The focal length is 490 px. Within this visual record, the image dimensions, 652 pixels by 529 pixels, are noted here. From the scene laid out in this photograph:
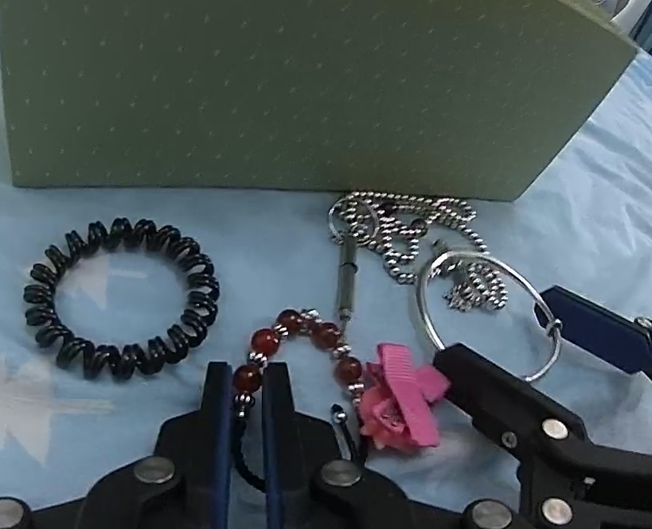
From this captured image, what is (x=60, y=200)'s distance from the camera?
0.460 ft

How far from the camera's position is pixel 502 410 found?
128mm

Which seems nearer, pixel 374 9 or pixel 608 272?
pixel 374 9

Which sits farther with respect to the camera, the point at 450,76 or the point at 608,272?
the point at 608,272

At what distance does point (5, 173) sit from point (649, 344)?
24.1 centimetres

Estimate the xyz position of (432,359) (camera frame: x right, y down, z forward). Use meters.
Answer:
(0.034, 0.030, 0.150)

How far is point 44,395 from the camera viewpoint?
105mm

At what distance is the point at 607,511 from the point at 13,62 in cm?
18.0

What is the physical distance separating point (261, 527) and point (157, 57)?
123mm

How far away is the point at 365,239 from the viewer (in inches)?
7.20

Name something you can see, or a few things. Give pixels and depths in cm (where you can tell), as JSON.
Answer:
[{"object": "pink hair clip", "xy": [398, 401], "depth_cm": 12.9}, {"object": "red bead bracelet", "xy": [306, 345]}, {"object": "black coil hair tie", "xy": [121, 299]}]

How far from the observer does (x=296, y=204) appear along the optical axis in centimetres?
18.0

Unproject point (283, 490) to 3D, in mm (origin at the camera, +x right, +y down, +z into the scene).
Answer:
(-6, 38, 76)

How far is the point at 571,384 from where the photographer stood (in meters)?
0.179

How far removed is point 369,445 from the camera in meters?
0.128

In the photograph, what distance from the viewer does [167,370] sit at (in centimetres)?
12.3

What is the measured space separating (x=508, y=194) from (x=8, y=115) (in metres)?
0.222

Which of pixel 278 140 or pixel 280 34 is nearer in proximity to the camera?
pixel 280 34
